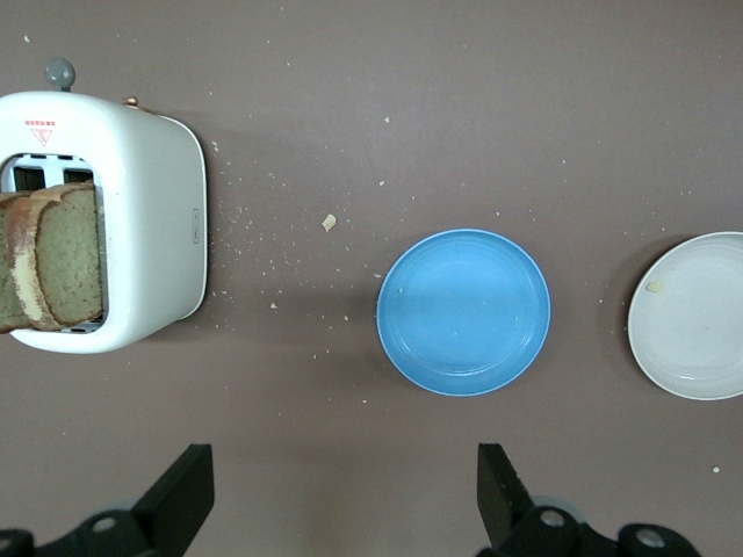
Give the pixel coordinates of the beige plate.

(690,315)

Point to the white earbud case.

I can't answer that: there isn't a white earbud case in the photo.

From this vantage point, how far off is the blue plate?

It's about 53.3 cm away.

